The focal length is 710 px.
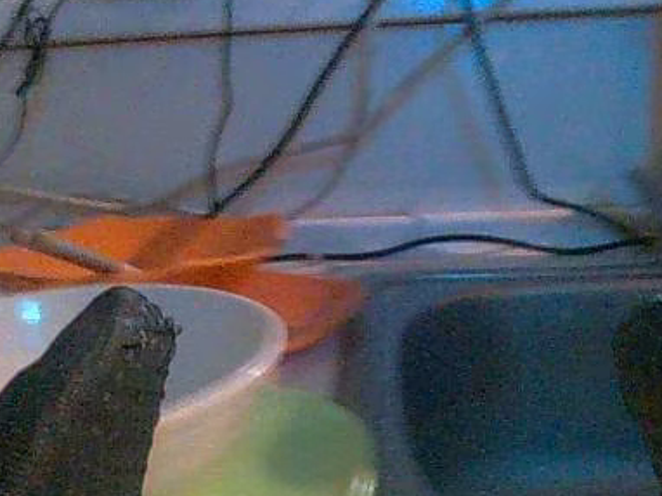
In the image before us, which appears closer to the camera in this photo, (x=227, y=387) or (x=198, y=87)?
(x=227, y=387)

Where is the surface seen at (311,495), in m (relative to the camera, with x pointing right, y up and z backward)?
(-0.007, -0.086, -0.241)

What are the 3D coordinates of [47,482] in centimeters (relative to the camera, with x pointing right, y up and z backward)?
(-2.7, -2.2, -6.5)

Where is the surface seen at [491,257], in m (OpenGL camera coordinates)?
(0.134, -0.009, -0.588)

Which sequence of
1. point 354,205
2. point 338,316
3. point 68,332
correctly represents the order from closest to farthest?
1. point 68,332
2. point 338,316
3. point 354,205

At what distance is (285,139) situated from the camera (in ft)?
1.915

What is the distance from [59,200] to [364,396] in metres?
0.384

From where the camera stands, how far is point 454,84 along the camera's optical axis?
575 mm

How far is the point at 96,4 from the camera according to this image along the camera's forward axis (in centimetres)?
57.6

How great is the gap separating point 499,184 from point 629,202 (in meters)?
0.109

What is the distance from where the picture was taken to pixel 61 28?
0.585 m

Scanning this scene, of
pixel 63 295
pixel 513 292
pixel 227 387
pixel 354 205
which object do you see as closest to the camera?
pixel 227 387

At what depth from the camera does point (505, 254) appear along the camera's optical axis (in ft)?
1.938

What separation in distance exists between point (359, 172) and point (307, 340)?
224 mm

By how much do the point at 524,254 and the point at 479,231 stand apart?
1.66 inches

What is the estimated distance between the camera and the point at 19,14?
581mm

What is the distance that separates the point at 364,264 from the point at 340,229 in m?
0.042

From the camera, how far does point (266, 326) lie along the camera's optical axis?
0.810 ft

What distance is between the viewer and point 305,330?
0.433 meters

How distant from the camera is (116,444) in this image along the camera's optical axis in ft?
0.266

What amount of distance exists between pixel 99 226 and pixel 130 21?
0.177 m

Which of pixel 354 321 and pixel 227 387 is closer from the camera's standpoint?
pixel 227 387

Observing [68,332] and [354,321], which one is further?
[354,321]
